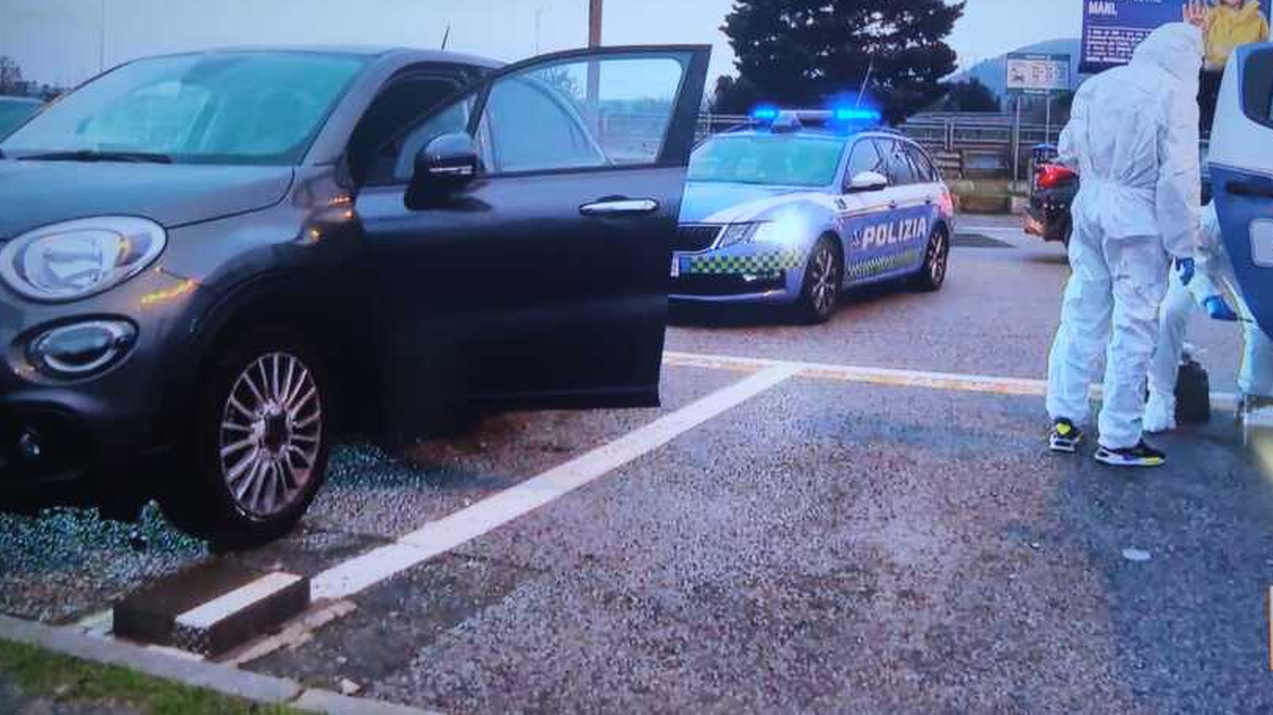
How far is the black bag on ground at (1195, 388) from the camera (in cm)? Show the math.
Edge pixels: (1190, 359), (1193, 425)
Physical size ≈ 31.1 cm
Size in pixels = sqrt((1193 - 1190)^2 + (425 - 359)^2) = 66 px
Focal length ≈ 1330 px
Distance = focal length * physical size / size in pixels = 1330 * 31.1 / 66 = 626.7 cm
